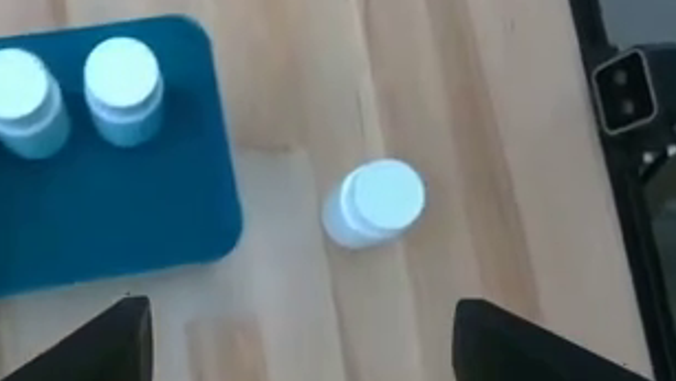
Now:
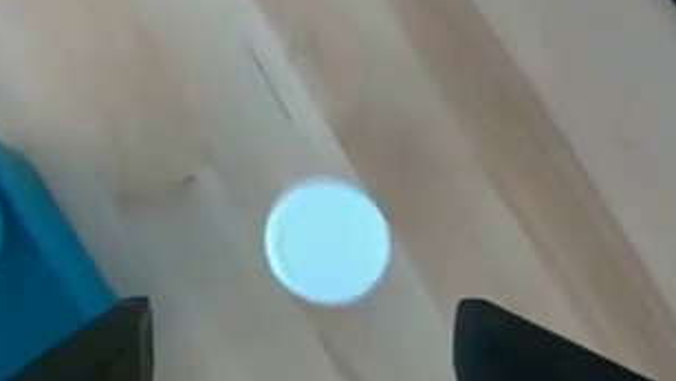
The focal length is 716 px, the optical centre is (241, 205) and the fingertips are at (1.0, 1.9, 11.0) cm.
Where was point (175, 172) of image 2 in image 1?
[278, 140]
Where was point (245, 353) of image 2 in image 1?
[278, 267]
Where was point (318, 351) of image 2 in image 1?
[326, 283]
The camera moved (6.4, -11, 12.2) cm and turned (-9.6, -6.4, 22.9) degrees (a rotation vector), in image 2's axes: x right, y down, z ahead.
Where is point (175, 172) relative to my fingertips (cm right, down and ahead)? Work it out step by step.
Match in image 1: (278, 140)
Lens distortion: small
Without the rotation = (278, 140) rotated by (9.6, 6.4, -22.9) degrees = (305, -8)
Disparity in y = -8 − 172 = -180 px
Pixels from centre = -8 − 205 = -213 px
Depth = (focal length × move down − pixels from centre × move ahead) / disparity = (716 × (-11) − (-213) × 12.2) / (-180) = (-7876 − (-2598.6)) / (-180) = -5277.4 / (-180) = 29.3 cm
Right of the camera = (x − centre x) × depth / focal length = (175 − 241) × 29.3 / 716 = -2.7 cm
Down from the camera = (y − centre y) × depth / focal length = (172 − 205) × 29.3 / 716 = -1.4 cm
From the fingertips = (right, down, depth) − fingertips = (-2.7, -1.4, 29.3) − (1.0, 1.9, 11.0) = (-3.7, -3.3, 18.3) cm
Between the fingers? no
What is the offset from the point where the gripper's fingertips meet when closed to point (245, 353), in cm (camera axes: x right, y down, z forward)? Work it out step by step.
Match in image 1: (278, 267)
Lens distortion: small
Without the rotation = (278, 267) rotated by (9.6, 6.4, -22.9) degrees = (355, 114)
Disparity in y = 114 − 353 = -239 px
Pixels from centre = 114 − 205 = -91 px
Depth = (focal length × move down − pixels from centre × move ahead) / disparity = (716 × (-11) − (-91) × 12.2) / (-239) = (-7876 − (-1110.2)) / (-239) = -6765.8 / (-239) = 28.3 cm
Right of the camera = (x − centre x) × depth / focal length = (245 − 241) × 28.3 / 716 = 0.2 cm
Down from the camera = (y − centre y) × depth / focal length = (353 − 205) × 28.3 / 716 = 5.8 cm
From the fingertips = (right, down, depth) − fingertips = (0.2, 5.8, 28.3) − (1.0, 1.9, 11.0) = (-0.8, 3.9, 17.3) cm
Between the fingers? no
